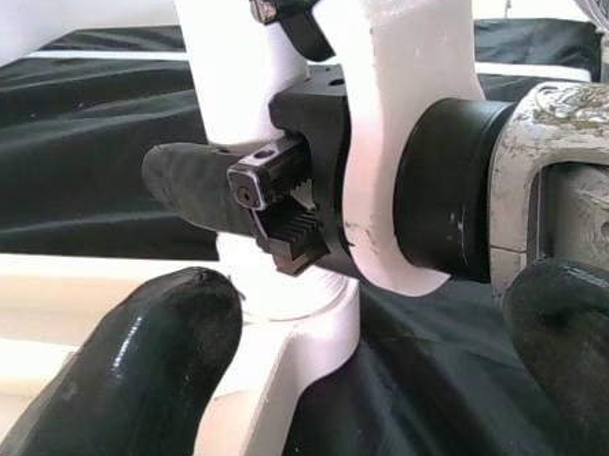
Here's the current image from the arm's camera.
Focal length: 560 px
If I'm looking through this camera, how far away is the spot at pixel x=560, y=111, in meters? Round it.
Approx. 0.11 m.
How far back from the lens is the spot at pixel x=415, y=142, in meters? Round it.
Approx. 0.13 m.
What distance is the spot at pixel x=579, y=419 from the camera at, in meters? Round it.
Approx. 0.08 m.
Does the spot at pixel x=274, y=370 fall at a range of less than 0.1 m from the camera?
Nope.
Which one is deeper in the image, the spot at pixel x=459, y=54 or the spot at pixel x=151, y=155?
The spot at pixel x=151, y=155.
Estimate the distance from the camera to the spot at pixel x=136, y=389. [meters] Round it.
Approx. 0.06 m.
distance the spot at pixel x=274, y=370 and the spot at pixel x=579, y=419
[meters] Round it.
Approx. 0.17 m.
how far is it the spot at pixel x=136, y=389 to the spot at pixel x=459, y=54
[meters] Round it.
Approx. 0.11 m.
